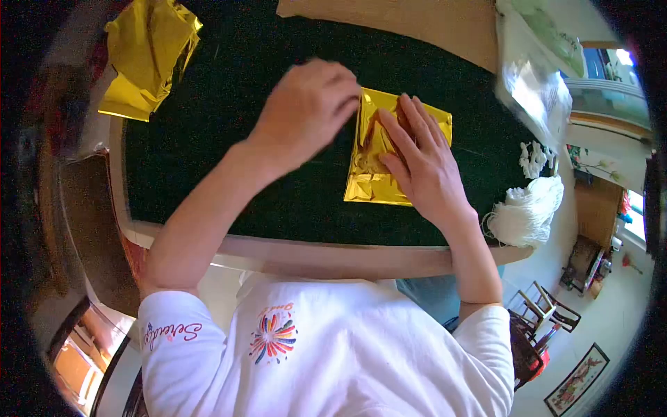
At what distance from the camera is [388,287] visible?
0.934ft

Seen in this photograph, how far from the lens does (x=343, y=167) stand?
0.251 metres

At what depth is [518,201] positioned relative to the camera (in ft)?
0.886

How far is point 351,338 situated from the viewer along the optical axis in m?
0.204

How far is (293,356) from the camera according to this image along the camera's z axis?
0.167 meters

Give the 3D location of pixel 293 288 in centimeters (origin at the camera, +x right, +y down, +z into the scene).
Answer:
(-5.1, 9.9, 23.9)

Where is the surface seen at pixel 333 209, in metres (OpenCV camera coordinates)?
(-0.003, 0.004, 0.262)

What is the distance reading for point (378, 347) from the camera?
0.195m

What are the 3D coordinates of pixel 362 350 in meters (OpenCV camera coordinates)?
(0.029, 0.156, 0.191)

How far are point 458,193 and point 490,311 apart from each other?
184 mm

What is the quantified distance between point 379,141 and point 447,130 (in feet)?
0.326

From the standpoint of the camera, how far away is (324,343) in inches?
7.51

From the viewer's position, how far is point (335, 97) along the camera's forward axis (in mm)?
169

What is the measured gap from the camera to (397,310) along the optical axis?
0.816 feet

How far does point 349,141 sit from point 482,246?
0.738 feet
